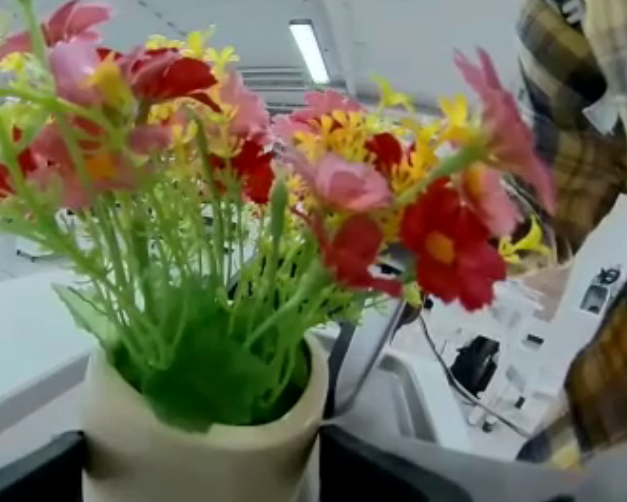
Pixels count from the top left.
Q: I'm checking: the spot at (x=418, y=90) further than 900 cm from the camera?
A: No.
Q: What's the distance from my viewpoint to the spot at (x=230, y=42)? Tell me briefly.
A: Close to 309 cm.
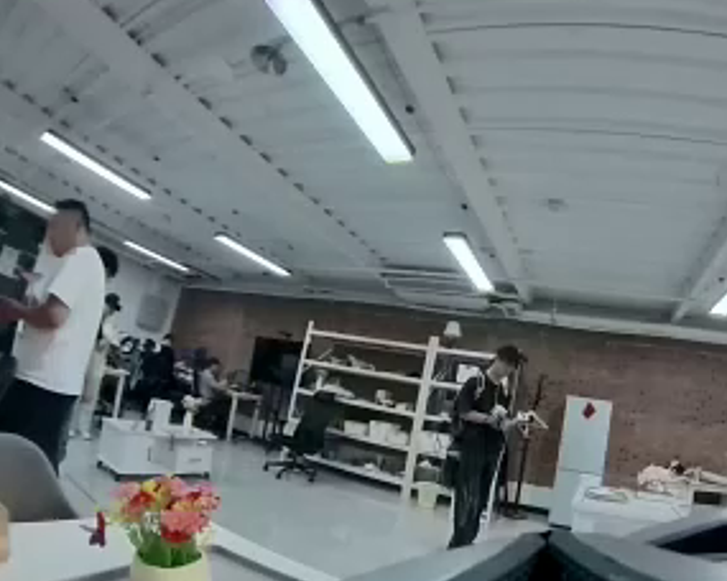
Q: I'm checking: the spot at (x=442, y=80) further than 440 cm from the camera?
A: No.
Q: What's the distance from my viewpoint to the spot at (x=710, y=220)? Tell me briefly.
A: Close to 214 cm.
